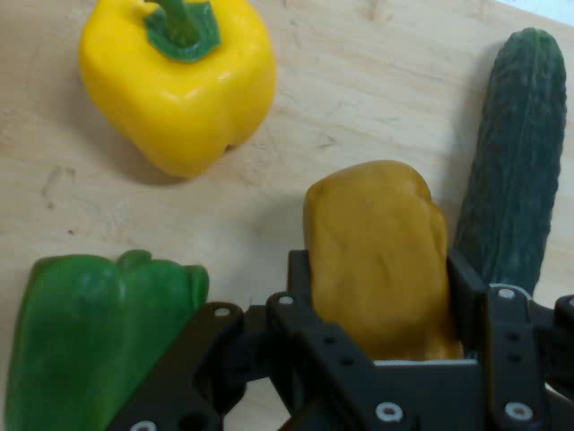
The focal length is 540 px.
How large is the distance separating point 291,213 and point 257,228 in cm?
1.8

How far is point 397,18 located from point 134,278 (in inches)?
8.65

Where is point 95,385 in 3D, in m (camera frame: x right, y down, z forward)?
(-0.060, 0.053, 0.170)

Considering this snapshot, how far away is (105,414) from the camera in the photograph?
0.168 metres

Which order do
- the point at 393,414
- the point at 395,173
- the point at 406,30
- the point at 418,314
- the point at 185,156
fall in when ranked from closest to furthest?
the point at 393,414 < the point at 418,314 < the point at 395,173 < the point at 185,156 < the point at 406,30

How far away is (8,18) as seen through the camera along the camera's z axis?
27.9 centimetres

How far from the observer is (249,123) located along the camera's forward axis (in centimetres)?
23.8

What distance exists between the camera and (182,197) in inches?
9.99

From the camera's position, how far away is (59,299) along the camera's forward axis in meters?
0.177

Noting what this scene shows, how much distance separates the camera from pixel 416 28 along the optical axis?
31.4cm

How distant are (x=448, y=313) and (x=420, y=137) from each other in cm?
14.3

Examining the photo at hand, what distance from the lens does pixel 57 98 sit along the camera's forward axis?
0.267m

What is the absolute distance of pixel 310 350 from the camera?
11.4 centimetres

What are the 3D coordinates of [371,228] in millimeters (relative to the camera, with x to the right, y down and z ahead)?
(28, 5, 178)

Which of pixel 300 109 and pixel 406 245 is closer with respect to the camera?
pixel 406 245

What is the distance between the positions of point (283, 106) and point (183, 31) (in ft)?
0.288

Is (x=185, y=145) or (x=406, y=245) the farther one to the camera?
(x=185, y=145)

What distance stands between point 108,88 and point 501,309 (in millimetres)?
156

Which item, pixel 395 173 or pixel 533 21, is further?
pixel 533 21

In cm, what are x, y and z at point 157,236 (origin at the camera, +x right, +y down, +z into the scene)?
(-5.9, 1.0, 24.5)

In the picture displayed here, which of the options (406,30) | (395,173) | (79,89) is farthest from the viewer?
(406,30)

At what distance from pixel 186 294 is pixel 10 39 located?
0.178 m

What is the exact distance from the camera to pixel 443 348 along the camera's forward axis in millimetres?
161
